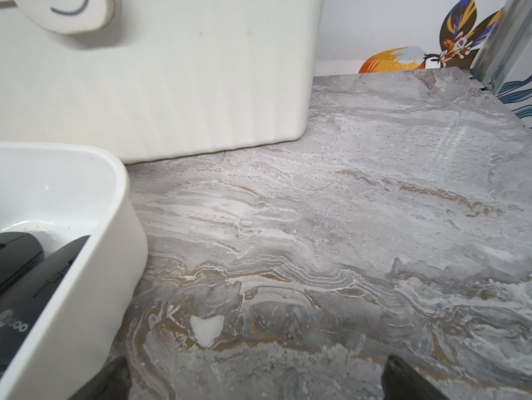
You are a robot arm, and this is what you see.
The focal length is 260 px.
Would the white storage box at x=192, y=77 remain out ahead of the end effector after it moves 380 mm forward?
No.
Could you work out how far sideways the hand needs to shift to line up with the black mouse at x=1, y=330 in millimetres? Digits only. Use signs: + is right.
-125
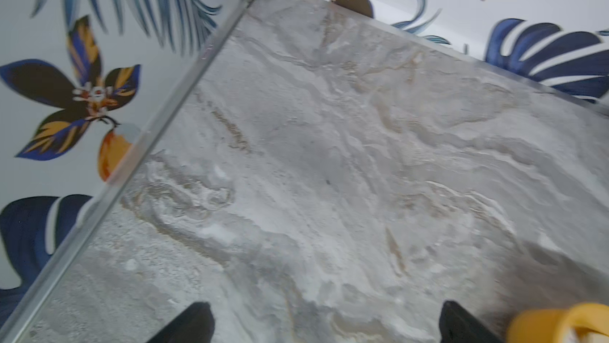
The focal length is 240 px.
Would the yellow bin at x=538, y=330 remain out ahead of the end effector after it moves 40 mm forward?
Yes.
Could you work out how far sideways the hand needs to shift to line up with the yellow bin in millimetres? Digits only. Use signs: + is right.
180
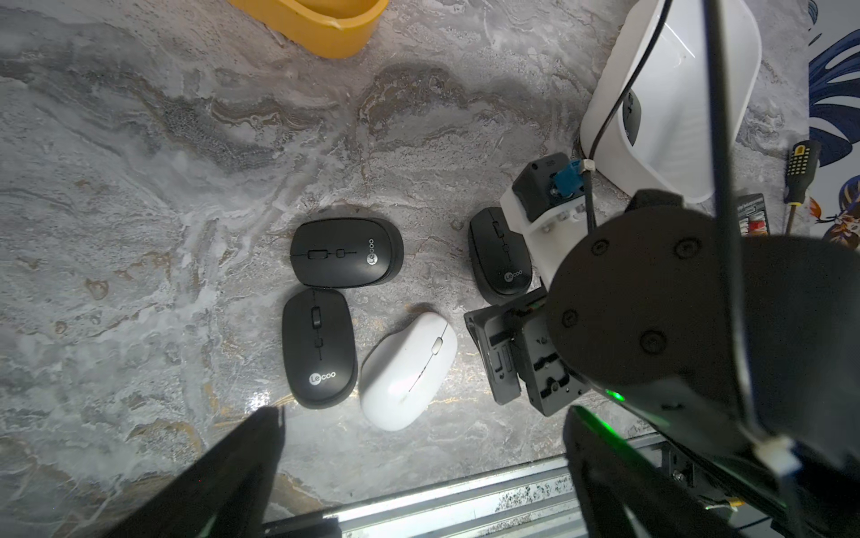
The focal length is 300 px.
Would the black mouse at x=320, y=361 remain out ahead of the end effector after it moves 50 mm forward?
Yes.
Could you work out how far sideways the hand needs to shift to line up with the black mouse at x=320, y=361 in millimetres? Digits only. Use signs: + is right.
-85
